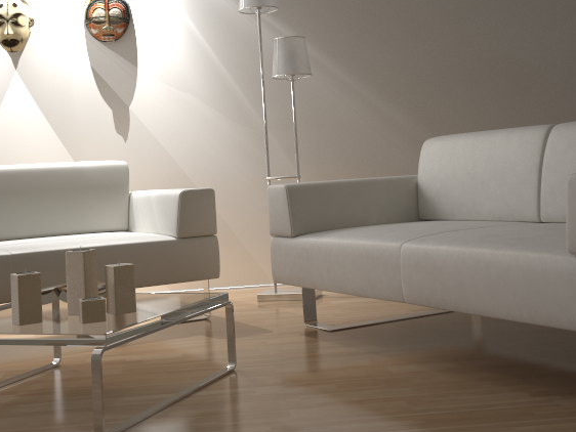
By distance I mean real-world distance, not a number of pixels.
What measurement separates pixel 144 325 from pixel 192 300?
370mm

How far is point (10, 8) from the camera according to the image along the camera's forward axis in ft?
15.8

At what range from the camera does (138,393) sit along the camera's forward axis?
108 inches

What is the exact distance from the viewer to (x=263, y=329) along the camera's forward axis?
3.72 m

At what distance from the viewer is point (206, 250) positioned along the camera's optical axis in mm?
3906

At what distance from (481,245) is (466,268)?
8 centimetres

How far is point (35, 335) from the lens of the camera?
7.70 ft

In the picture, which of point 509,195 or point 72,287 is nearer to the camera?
point 72,287

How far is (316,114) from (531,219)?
6.88ft

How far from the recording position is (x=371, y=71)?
5109mm

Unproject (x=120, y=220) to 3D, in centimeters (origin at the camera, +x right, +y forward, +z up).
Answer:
(-81, 434, -2)

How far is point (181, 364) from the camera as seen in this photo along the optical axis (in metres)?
3.11

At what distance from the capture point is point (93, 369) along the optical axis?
2.25 meters

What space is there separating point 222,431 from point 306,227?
1345 millimetres

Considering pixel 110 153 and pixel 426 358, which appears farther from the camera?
pixel 110 153

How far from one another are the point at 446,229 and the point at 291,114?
7.21 feet

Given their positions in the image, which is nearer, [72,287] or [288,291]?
[72,287]

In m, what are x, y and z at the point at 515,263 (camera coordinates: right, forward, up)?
(0.60, 2.44, -0.12)

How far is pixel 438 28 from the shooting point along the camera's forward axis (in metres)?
5.13

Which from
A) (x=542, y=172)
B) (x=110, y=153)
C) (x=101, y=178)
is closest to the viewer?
(x=542, y=172)

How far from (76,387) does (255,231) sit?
233 cm

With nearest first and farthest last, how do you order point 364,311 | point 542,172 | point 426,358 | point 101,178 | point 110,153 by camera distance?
point 426,358, point 542,172, point 364,311, point 101,178, point 110,153

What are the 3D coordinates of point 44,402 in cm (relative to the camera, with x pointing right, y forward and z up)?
(-71, 269, -54)
